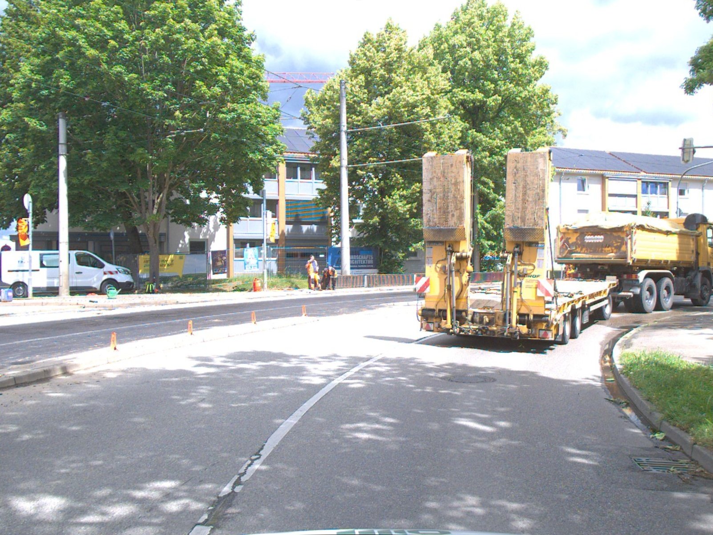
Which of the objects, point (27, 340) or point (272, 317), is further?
point (272, 317)

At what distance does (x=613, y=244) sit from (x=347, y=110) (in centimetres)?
2341

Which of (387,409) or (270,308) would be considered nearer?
(387,409)

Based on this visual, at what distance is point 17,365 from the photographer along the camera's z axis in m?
10.2

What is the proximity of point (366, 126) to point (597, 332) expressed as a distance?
24093 mm

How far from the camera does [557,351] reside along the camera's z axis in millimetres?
12892

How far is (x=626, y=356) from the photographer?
1106cm

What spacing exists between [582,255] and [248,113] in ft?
44.0

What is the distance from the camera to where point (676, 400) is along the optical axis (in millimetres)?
7423

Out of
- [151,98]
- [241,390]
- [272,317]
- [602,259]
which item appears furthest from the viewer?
[151,98]

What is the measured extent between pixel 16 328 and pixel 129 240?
30757mm

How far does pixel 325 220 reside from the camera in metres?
50.9

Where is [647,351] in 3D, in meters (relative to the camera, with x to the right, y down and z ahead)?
(4.49, 1.24, 11.13)

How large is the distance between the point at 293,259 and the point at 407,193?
12.6m

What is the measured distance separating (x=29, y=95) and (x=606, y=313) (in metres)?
22.8

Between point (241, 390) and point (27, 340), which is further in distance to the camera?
point (27, 340)

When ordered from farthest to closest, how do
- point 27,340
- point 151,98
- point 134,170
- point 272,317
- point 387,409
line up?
point 134,170
point 151,98
point 272,317
point 27,340
point 387,409

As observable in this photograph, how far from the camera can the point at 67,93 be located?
27.2m

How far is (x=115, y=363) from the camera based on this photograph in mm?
10577

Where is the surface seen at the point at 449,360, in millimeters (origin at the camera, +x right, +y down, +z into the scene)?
(1485, 1415, 11519)

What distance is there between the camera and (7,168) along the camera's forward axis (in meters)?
33.3

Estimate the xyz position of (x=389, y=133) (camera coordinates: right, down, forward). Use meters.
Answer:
(1.80, -6.87, 38.77)

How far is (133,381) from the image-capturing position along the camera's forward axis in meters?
9.08
